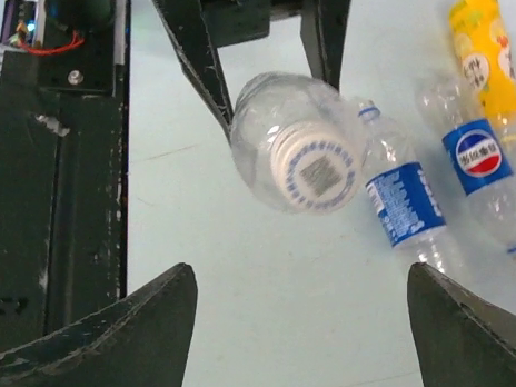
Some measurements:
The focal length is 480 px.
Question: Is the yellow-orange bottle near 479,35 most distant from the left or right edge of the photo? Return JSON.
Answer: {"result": "left"}

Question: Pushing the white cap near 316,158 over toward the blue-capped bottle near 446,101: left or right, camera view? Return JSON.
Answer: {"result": "right"}

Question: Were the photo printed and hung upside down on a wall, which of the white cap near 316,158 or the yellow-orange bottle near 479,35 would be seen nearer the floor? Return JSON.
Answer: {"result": "the yellow-orange bottle"}

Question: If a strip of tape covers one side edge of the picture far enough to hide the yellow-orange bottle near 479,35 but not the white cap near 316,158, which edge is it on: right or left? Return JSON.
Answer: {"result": "right"}

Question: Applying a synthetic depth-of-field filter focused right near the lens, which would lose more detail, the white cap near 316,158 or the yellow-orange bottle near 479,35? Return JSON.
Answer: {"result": "the yellow-orange bottle"}

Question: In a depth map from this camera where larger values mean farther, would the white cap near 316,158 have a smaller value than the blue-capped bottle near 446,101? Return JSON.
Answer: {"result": "yes"}

